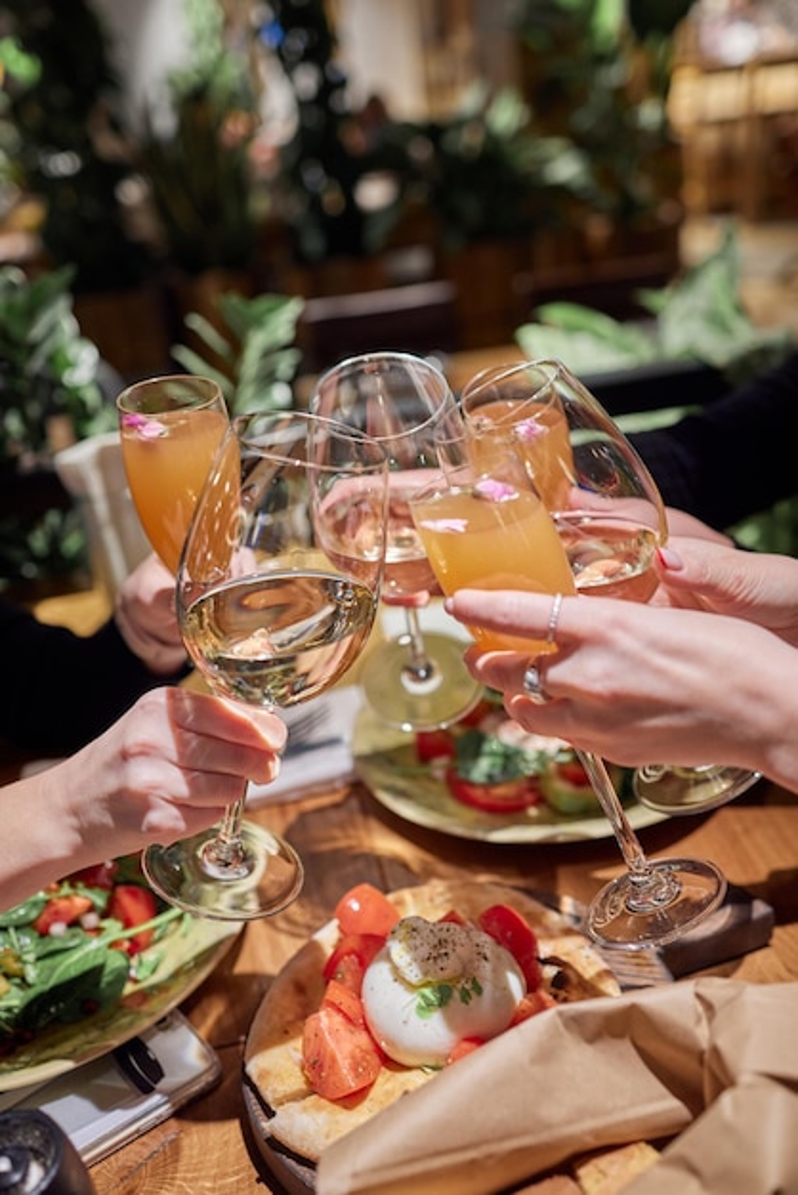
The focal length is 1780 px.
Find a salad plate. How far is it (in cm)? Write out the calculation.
Pixel: (449, 812)
Opposite edges: (354, 758), (663, 819)
Size in pixels = sqrt((663 - 354)^2 + (819 - 758)^2) = 315 px
True size ≈ 18.3 cm
Depth = focal length * true size / size in pixels = 1780 * 18.3 / 315 = 103.4 cm
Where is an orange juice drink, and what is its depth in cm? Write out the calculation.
Pixel: (493, 548)
Opposite edges: (438, 491), (552, 648)
Size in pixels = sqrt((552 - 438)^2 + (648 - 491)^2) = 194 px
True size ≈ 8.9 cm
Depth = focal length * true size / size in pixels = 1780 * 8.9 / 194 = 81.7 cm
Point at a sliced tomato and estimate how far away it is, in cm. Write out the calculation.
Pixel: (495, 793)
Opposite edges: (449, 789), (541, 798)
Size in pixels = sqrt((541 - 449)^2 + (798 - 789)^2) = 92 px
True size ≈ 5.3 cm
Depth = focal length * true size / size in pixels = 1780 * 5.3 / 92 = 102.5 cm
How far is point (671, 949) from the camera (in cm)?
88.0
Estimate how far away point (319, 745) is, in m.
1.101
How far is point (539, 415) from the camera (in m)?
0.907
